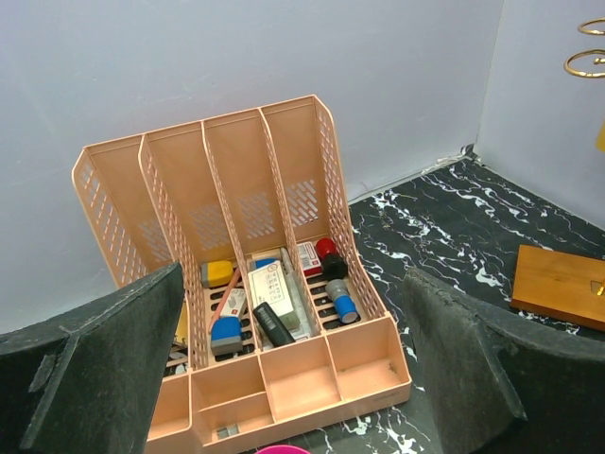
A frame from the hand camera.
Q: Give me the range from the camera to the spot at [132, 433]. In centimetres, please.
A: Maybe 10.4 cm.
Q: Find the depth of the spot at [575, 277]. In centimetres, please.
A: That's 52.2 cm.
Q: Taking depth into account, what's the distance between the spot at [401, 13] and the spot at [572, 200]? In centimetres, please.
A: Straight line: 46.5 cm.
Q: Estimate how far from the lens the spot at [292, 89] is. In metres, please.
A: Somewhere near 0.629 m.
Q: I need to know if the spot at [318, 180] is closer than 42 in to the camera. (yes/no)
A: Yes
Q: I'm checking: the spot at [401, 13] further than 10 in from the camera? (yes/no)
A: Yes
